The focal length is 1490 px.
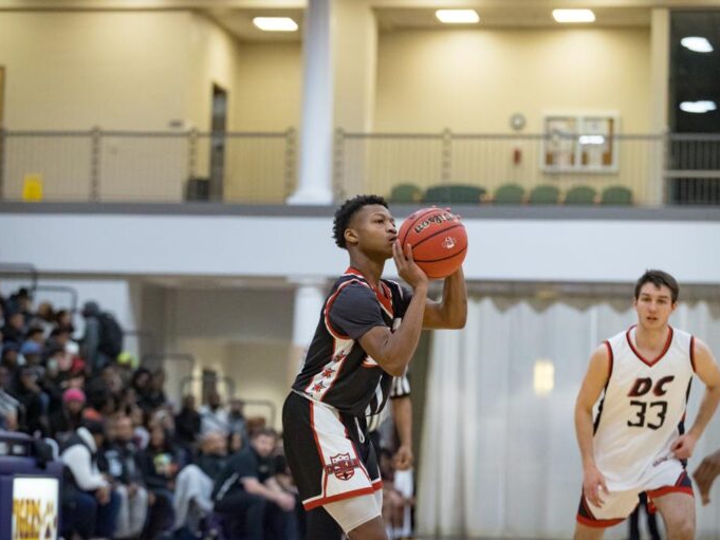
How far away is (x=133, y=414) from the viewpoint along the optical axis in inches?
700

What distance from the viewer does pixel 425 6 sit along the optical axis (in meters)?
25.1

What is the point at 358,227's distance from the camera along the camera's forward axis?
600cm

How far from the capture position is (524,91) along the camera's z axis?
26129 millimetres

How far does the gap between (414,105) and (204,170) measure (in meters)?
3.92

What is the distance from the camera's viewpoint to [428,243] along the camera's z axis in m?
5.93

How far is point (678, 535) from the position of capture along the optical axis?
741 centimetres

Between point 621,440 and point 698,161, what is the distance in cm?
1676

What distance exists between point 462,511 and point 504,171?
21.6 ft

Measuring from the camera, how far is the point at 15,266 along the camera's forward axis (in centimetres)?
2257

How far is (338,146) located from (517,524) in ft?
23.3

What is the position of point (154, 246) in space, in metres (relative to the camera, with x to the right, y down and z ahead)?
(-3.09, -0.35, 22.45)

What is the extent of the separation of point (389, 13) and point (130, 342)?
23.9 feet

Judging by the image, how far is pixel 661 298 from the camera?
7.69 m

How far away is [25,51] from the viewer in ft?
85.4

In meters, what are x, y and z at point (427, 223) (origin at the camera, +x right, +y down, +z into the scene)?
(0.27, -0.19, 6.01)

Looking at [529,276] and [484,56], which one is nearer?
[529,276]

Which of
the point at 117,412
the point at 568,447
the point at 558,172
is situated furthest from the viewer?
the point at 558,172

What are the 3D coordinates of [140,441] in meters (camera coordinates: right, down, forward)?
(-2.53, 1.97, 17.17)

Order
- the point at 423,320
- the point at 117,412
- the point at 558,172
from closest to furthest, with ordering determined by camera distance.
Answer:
the point at 423,320, the point at 117,412, the point at 558,172

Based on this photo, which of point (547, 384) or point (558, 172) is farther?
point (558, 172)

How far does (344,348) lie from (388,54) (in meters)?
21.1

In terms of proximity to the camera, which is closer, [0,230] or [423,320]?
[423,320]
